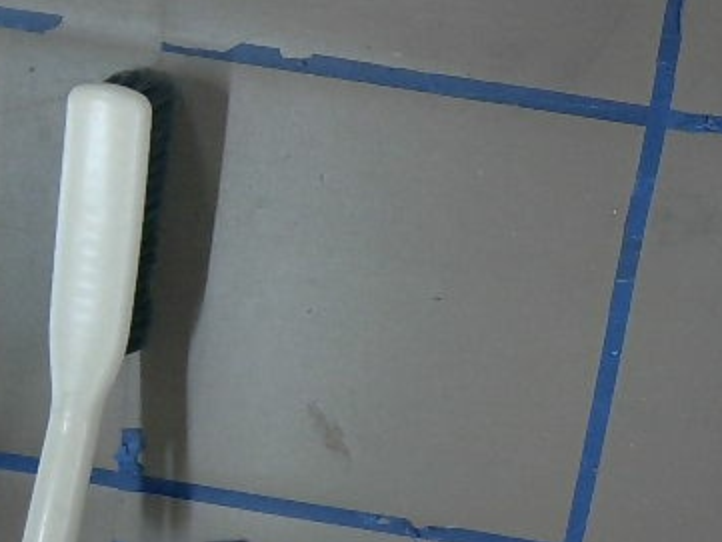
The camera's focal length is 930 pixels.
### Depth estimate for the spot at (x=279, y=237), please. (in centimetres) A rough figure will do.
49 centimetres.

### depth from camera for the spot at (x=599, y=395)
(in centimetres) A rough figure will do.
48 centimetres.

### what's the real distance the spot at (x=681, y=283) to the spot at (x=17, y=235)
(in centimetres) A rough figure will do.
35 centimetres.

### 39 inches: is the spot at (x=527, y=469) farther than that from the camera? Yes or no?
No.

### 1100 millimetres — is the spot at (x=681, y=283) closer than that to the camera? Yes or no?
Yes.

